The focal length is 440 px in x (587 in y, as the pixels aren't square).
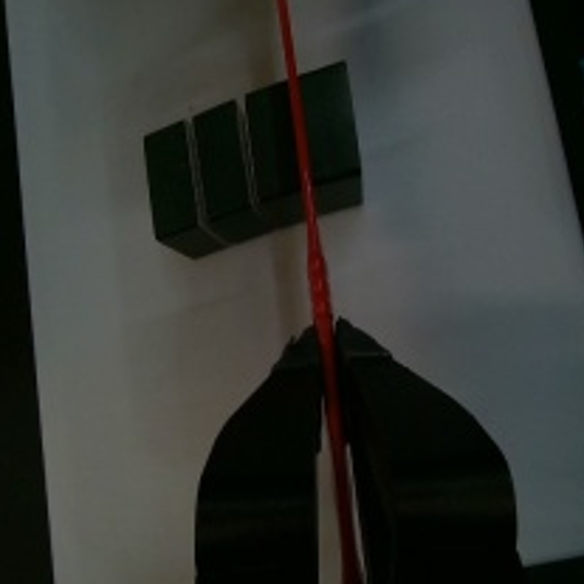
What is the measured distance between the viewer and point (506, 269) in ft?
0.641

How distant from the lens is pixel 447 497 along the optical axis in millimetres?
71

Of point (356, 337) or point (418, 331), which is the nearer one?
point (356, 337)

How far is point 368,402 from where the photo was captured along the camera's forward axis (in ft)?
0.299

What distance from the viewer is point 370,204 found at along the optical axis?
0.690 ft

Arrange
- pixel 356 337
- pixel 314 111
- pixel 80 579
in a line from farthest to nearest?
pixel 80 579
pixel 314 111
pixel 356 337

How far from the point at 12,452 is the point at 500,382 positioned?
24.7 cm

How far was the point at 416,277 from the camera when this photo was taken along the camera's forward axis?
0.667ft

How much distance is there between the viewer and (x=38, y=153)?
0.249m

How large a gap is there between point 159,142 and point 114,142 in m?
0.068

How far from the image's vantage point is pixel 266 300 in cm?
21.5

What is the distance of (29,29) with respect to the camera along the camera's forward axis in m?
0.257

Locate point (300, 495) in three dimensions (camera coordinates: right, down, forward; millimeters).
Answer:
(1, 25, 71)

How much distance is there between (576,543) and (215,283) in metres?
0.183

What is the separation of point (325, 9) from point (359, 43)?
0.073 ft

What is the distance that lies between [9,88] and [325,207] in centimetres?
19.4

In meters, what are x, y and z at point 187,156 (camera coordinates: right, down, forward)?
(-0.043, -0.042, 0.184)

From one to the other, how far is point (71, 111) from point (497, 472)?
25.4 cm

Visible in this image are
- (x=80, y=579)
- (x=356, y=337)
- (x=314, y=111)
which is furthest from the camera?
(x=80, y=579)

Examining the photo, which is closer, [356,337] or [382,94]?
[356,337]

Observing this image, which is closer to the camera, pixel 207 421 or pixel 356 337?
pixel 356 337

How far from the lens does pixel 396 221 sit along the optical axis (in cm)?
20.7

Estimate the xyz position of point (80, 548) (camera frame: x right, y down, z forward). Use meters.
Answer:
(-0.107, 0.097, 0.224)
